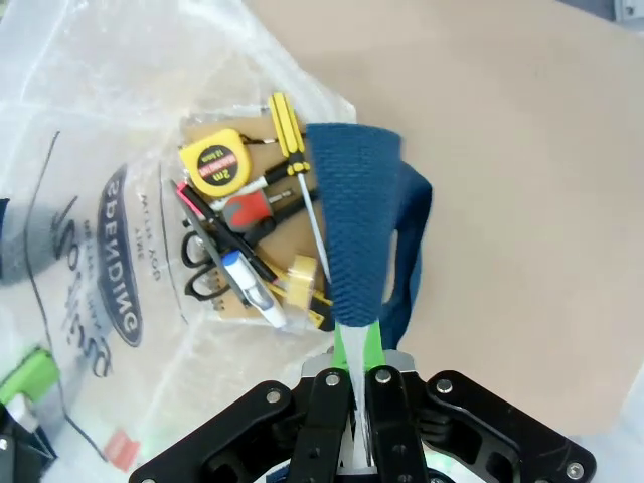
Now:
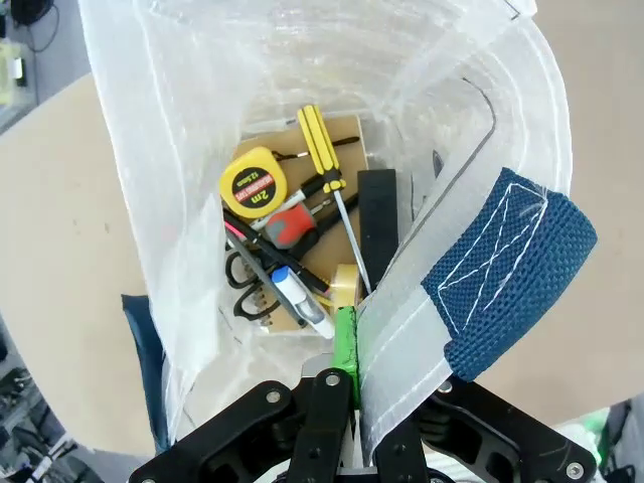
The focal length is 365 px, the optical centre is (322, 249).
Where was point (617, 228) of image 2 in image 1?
[572, 269]
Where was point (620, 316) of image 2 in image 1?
[557, 355]
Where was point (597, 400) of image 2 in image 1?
hidden
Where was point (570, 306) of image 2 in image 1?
[509, 333]
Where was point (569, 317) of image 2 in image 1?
[506, 343]
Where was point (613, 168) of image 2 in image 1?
[580, 210]
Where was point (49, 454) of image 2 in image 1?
out of view
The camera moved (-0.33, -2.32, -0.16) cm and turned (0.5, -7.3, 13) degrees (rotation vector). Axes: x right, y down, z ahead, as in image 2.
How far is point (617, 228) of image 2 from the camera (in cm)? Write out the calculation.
Same point in image 1: (572, 269)
Lens distortion: too large to triangulate
Estimated depth ~ 33.1 cm
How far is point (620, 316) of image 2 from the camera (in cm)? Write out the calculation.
Same point in image 1: (557, 355)
Lens distortion: too large to triangulate
Estimated depth ~ 36.4 cm
